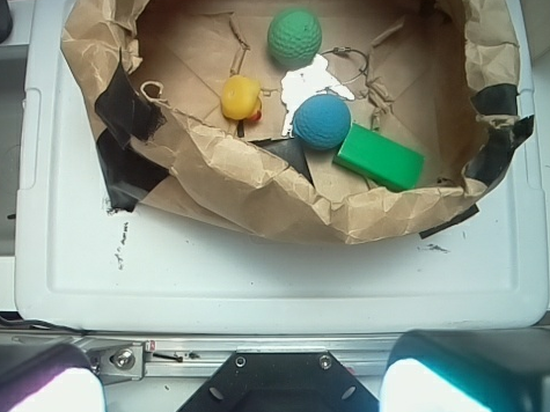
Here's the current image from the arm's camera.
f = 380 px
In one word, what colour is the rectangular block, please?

Green

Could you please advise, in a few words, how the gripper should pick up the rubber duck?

Grip its body gently.

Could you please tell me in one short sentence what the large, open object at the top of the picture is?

It is a brown paper bag with its top open.

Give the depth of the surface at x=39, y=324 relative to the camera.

10.2 inches

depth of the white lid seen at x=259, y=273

11.1 inches

